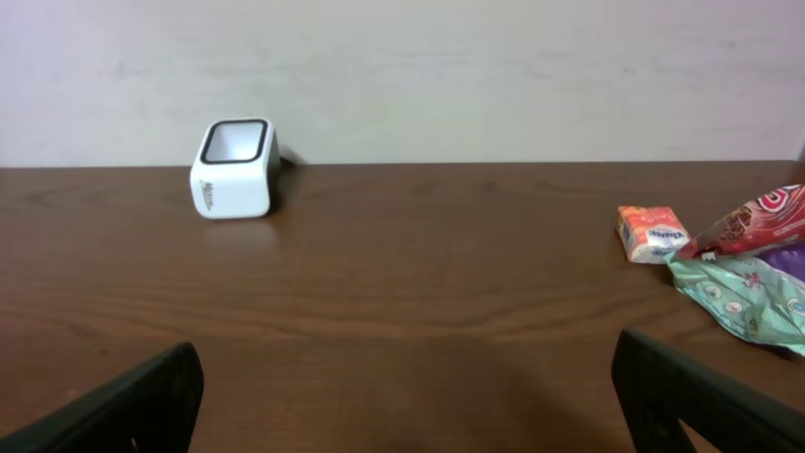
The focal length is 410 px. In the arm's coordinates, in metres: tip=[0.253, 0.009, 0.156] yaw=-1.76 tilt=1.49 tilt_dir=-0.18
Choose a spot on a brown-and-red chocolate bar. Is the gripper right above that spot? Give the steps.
Brown-and-red chocolate bar: pixel (767, 222)
Where the gripper would land: below the image
Error right in the image ≈ 0.284 m
Error up in the image ≈ 0.215 m
Image right, in the arm's axes = (cos(yaw), sin(yaw)) = (cos(-1.76), sin(-1.76)) = (-0.188, -0.982)
Image up, in the arm's axes = (-sin(yaw), cos(yaw)) = (0.982, -0.188)
Move = error right × image right + error up × image up = 0.284 × (-0.188, -0.982) + 0.215 × (0.982, -0.188) = (0.158, -0.319) m
New position = tip + move = (0.253, 0.009) + (0.158, -0.319) = (0.411, -0.310) m
Distance to move = √(0.158² + (-0.319)²) = 0.356 m
Lined up (within 0.02 m)? 0.356 ≥ 0.02, so no
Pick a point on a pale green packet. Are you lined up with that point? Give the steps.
Pale green packet: pixel (750, 295)
Where the gripper would land: below the image
Error right in the image ≈ 0.263 m
Error up in the image ≈ 0.183 m
Image right, in the arm's axes = (cos(yaw), sin(yaw)) = (cos(-1.76), sin(-1.76)) = (-0.188, -0.982)
Image up, in the arm's axes = (-sin(yaw), cos(yaw)) = (0.982, -0.188)
Move = error right × image right + error up × image up = 0.263 × (-0.188, -0.982) + 0.183 × (0.982, -0.188) = (0.130, -0.293) m
New position = tip + move = (0.253, 0.009) + (0.130, -0.293) = (0.383, -0.284) m
Distance to move = √(0.130² + (-0.293)²) = 0.321 m
Lined up (within 0.02 m)? 0.321 ≥ 0.02, so no
